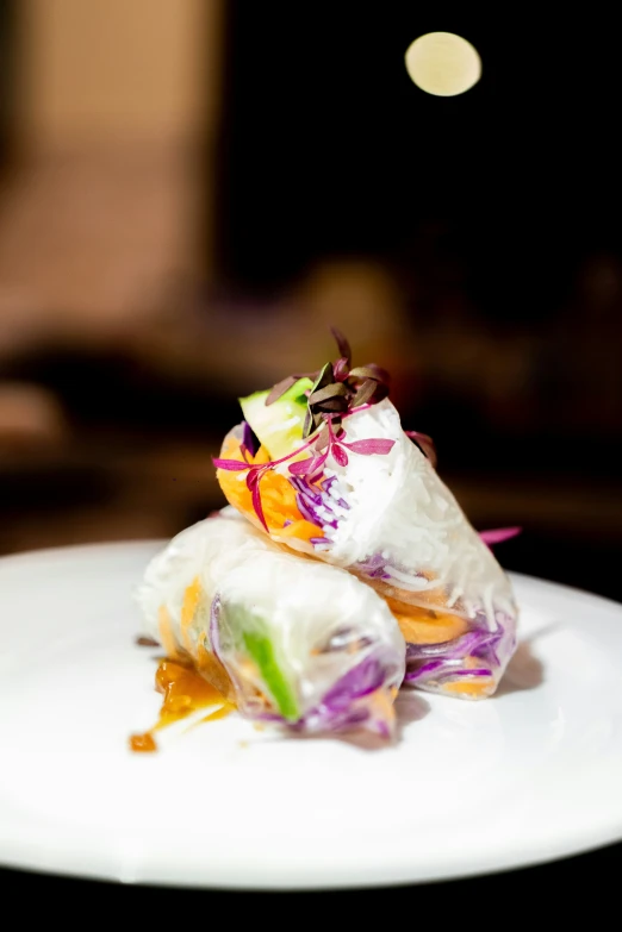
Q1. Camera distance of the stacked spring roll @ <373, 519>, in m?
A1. 0.294 m from the camera.

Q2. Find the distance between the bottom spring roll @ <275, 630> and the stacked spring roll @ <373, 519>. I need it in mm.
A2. roughly 36 mm

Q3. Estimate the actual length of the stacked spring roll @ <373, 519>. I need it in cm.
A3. close to 8.1 cm

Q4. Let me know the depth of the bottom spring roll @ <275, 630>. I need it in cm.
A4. It's 27.5 cm away.

